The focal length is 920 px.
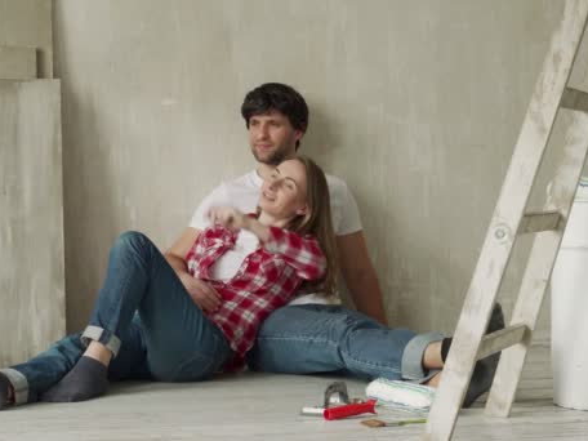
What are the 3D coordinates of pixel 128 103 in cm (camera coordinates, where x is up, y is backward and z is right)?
(44, -352, -63)

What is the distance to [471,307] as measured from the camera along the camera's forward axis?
202cm

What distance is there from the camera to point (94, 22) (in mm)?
3490

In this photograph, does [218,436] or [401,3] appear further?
[401,3]

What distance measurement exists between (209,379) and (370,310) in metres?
0.75

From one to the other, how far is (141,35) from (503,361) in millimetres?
1942

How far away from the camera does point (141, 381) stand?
301cm

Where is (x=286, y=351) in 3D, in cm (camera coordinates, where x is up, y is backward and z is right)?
(-43, -304, -2)

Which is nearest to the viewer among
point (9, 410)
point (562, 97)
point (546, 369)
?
point (562, 97)

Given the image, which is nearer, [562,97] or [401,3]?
[562,97]

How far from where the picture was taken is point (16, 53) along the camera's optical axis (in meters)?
3.34

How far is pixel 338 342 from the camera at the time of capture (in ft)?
9.49

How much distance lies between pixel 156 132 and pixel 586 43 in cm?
177

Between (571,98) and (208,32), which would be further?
(208,32)

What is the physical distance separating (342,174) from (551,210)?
1.44 m

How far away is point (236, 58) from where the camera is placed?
11.7ft

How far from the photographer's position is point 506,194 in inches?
79.6

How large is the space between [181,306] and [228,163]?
3.00ft

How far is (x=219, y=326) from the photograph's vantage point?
119 inches

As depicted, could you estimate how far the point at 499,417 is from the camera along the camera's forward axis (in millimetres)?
2350

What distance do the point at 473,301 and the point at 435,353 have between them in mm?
599

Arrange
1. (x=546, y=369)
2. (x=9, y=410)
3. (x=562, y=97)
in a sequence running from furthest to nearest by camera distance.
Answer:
(x=546, y=369) → (x=9, y=410) → (x=562, y=97)

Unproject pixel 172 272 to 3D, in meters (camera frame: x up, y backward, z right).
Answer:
(-0.16, -2.82, -0.37)
